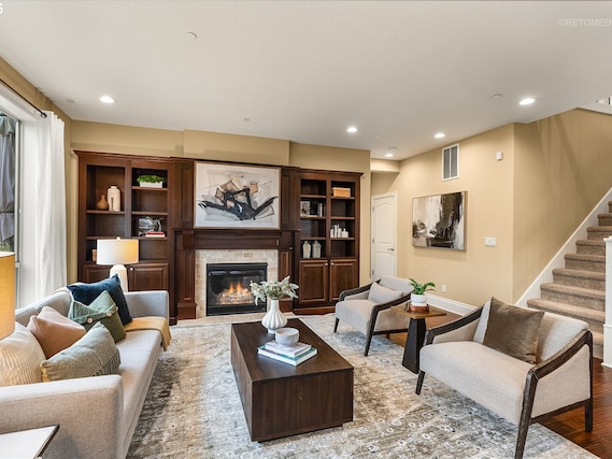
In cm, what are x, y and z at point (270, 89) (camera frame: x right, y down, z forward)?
(-38, -149, 338)

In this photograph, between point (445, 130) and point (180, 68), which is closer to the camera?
point (180, 68)

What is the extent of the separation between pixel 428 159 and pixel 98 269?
5701 millimetres

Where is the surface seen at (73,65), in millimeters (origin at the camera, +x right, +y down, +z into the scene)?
(-2136, -1512, 2872)

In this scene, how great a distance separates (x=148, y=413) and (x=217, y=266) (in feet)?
8.99

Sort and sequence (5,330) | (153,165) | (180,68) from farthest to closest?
(153,165) > (180,68) > (5,330)

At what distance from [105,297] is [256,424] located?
1.60 meters

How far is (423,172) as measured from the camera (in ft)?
19.9

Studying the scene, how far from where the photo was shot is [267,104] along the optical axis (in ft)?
12.4

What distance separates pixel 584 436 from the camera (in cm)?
210

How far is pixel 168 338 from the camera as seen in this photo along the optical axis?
3.05m

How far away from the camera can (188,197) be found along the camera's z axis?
4.71 metres

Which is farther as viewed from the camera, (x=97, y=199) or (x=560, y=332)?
(x=97, y=199)

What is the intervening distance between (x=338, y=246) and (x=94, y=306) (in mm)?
4284

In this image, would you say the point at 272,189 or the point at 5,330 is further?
the point at 272,189

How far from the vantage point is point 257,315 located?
4.98 meters

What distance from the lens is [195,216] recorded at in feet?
15.4

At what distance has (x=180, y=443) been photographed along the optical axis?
6.45 feet

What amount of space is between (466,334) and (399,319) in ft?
3.04

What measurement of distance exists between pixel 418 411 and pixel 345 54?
2869mm

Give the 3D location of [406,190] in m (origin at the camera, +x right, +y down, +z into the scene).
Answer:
(2.04, -0.79, 6.54)

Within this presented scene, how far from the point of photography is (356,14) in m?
2.18

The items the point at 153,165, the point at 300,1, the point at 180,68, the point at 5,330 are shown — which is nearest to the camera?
the point at 5,330
